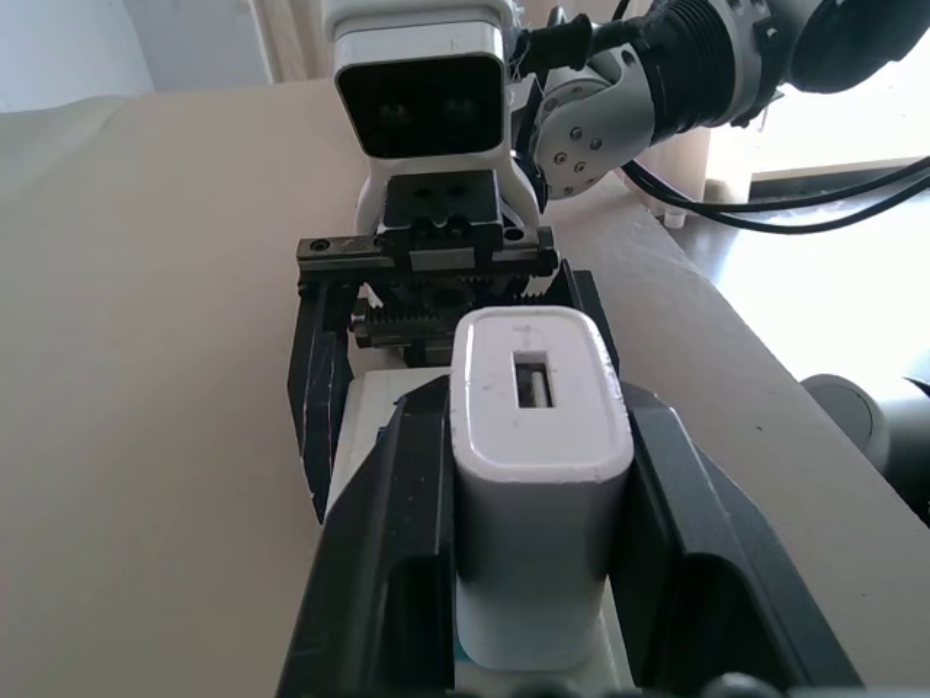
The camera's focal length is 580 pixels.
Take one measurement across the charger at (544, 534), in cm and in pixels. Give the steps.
True size ≈ 5.7 cm
Opposite edges: (537, 306), (549, 669)
Size in pixels = √((549 - 537)² + (669 - 306)²) = 363 px
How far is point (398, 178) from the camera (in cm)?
18.2
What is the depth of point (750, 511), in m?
0.065
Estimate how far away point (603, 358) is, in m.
0.083
